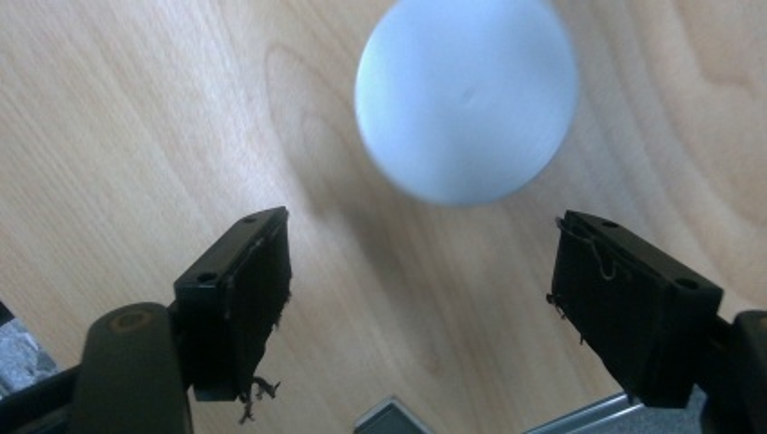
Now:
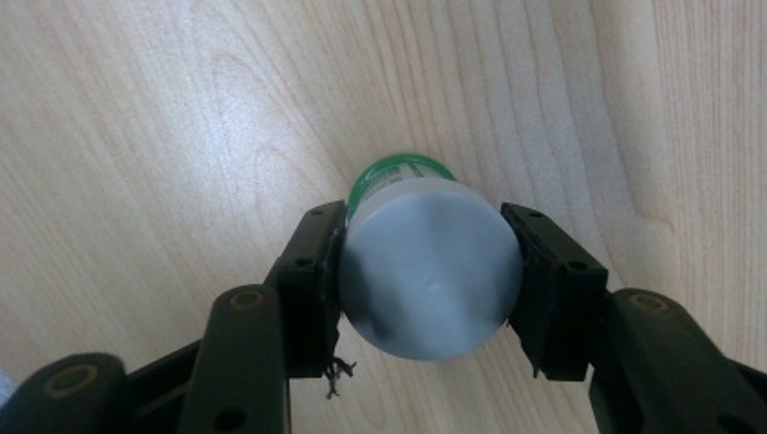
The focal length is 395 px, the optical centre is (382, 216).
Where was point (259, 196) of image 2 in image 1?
[274, 105]
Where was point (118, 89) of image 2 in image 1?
[115, 0]
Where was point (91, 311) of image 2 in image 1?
[112, 258]
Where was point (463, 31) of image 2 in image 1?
out of view
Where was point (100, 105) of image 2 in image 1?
[99, 21]
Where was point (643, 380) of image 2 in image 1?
on the gripper
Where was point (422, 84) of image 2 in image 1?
out of view
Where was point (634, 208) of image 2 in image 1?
[701, 73]
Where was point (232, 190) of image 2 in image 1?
[244, 102]
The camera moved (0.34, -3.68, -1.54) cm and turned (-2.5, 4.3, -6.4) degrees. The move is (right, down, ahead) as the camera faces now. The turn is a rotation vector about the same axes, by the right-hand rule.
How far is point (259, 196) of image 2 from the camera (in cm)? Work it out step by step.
Match in image 1: (274, 105)
Lens distortion: small
Without the rotation = (274, 105) rotated by (2.5, -4.3, 6.4) degrees = (254, 70)
Shift in y = 70 − 196 = -126 px
Pixels from centre = 70 − 216 = -146 px
Depth = (focal length × move down − pixels from centre × move ahead) ÷ shift = (395 × (-3.68) − (-146) × (-1.54)) ÷ (-126) = (-1453.6 − 224.84) ÷ (-126) = -1678.44 ÷ (-126) = 13.3 cm
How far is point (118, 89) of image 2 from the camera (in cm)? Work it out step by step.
Match in image 1: (115, 0)
Lens distortion: small
Without the rotation = (115, 0) rotated by (2.5, -4.3, 6.4) degrees = (91, -69)
Shift in y = -69 − 89 = -158 px
Pixels from centre = -69 − 216 = -285 px
Depth = (focal length × move down − pixels from centre × move ahead) ÷ shift = (395 × (-3.68) − (-285) × (-1.54)) ÷ (-158) = (-1453.6 − 438.9) ÷ (-158) = -1892.5 ÷ (-158) = 12.0 cm
